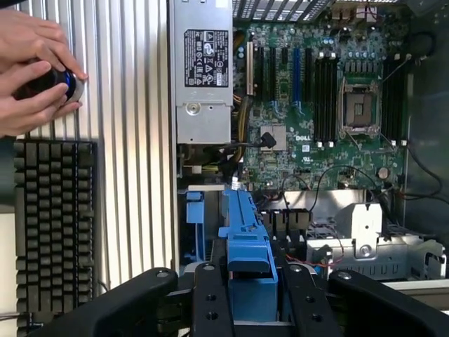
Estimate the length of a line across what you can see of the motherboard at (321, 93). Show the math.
True span ≈ 28.8 cm
Edge pixels: (320, 23), (323, 189)
Apparent span = √((323 - 320)² + (189 - 23)²) = 166 px
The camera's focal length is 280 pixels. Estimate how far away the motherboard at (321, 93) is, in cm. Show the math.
Depth = focal length · true span / apparent span = 280 · 28.8 / 166 = 48.6 cm
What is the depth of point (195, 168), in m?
0.39
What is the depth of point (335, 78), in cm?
47.7
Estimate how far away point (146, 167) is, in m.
0.49
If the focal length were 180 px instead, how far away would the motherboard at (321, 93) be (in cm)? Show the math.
Depth = focal length · true span / apparent span = 180 · 28.8 / 166 = 31.2 cm
